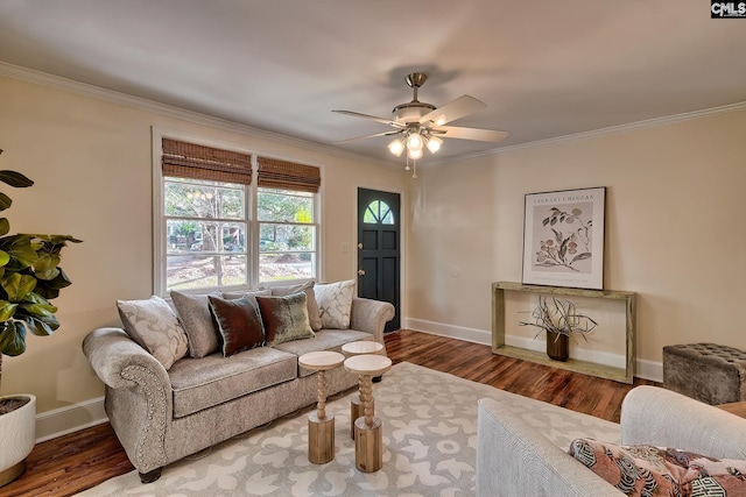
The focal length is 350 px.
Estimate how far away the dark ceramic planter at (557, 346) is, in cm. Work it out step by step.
Edge pixels: (557, 332), (557, 361)
Physical size ≈ 30.7 cm
Apparent size = 361 - 332 = 29 px
Depth = focal length × physical size / apparent size = 350 × 30.7 / 29 = 370.5 cm
